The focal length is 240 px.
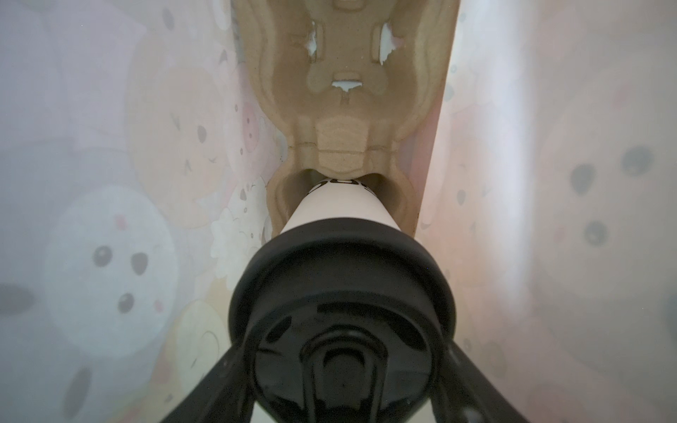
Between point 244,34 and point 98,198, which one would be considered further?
point 244,34

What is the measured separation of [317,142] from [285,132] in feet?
0.067

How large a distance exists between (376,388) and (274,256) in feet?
0.159

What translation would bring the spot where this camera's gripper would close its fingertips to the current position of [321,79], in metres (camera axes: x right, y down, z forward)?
(-0.012, -0.125, 0.059)

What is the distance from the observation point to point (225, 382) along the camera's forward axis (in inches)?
2.50

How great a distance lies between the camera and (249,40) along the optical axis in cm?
12.1

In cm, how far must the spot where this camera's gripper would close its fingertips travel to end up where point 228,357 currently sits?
4.1

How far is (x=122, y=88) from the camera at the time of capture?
7.2 cm

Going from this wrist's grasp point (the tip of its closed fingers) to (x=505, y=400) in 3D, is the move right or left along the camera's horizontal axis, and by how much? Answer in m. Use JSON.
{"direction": "right", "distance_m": 0.040}

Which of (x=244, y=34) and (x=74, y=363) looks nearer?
(x=74, y=363)

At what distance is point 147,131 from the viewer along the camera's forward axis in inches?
3.18

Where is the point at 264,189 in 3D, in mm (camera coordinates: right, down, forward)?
(-53, -8, 162)

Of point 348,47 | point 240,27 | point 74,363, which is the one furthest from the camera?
point 348,47

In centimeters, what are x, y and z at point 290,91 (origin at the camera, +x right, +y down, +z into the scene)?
(-3.1, -6.3, 14.4)

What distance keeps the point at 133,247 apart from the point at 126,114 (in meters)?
0.040

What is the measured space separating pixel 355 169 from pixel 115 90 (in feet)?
0.375

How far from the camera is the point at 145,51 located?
0.078 metres

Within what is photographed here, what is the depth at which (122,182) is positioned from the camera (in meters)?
0.074

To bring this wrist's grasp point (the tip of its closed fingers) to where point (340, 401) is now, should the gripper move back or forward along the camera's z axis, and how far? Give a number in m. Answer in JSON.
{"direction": "back", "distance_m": 0.034}

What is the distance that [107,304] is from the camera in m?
0.071

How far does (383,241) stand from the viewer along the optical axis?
7.1 centimetres

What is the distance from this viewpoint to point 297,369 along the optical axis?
0.239 ft

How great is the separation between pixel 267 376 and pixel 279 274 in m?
0.031

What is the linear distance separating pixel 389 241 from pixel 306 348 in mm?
38

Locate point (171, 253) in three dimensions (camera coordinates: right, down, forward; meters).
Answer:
(-0.067, 0.019, 0.093)

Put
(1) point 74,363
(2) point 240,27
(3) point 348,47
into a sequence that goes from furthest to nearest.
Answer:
(3) point 348,47 → (2) point 240,27 → (1) point 74,363

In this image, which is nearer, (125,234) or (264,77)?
(125,234)
